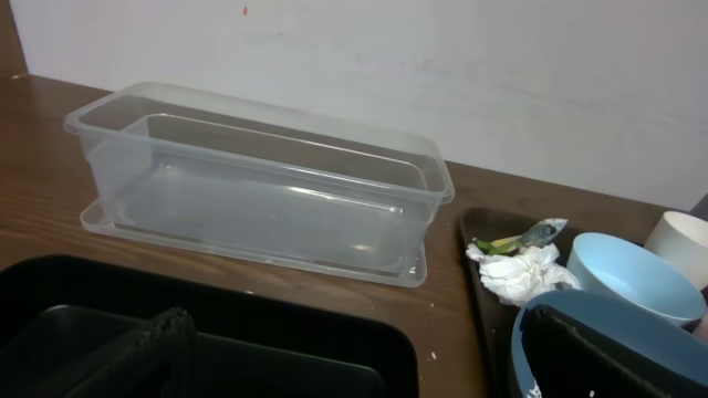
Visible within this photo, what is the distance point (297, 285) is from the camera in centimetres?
31.9

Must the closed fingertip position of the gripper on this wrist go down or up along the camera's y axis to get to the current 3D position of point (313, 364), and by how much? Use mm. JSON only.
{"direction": "down", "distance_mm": 84}

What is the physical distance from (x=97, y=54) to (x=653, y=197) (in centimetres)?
97.5

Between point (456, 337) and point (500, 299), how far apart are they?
0.226ft

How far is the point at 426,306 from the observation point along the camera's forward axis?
12.96 inches

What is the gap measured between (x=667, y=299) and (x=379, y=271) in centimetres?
29.6

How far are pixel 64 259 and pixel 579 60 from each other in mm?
647

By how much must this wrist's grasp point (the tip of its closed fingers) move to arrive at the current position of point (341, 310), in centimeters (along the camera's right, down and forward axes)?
(-1.2, 6.0, 21.1)

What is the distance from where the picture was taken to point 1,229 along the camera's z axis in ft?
1.008

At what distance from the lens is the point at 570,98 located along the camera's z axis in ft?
1.827

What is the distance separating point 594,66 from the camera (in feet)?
1.742

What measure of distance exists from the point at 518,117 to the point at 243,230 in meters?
0.470

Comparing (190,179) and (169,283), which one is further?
(190,179)

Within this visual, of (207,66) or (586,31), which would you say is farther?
(207,66)

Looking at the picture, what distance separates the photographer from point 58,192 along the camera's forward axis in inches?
14.20

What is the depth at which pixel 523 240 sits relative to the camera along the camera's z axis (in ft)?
1.288

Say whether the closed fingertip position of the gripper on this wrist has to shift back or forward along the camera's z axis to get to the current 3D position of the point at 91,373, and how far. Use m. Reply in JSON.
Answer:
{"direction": "back", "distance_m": 0.034}

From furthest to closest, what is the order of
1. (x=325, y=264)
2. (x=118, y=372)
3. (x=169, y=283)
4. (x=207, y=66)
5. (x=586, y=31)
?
1. (x=207, y=66)
2. (x=586, y=31)
3. (x=325, y=264)
4. (x=169, y=283)
5. (x=118, y=372)

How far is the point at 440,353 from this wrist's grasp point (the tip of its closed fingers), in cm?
22.5

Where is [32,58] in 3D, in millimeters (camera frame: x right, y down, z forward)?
(-528, -231, 581)

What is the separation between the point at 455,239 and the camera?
0.430 metres

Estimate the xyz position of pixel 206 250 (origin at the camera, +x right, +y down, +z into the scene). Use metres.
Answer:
(-0.139, 0.047, 0.332)

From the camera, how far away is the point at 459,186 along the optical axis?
0.553 m

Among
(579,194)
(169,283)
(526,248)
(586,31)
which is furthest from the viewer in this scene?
(579,194)

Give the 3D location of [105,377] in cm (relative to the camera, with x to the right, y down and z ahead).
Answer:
(-4.5, 3.2, 6.3)

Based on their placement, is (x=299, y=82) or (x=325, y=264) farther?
(x=299, y=82)

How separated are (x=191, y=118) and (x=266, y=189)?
0.569 ft
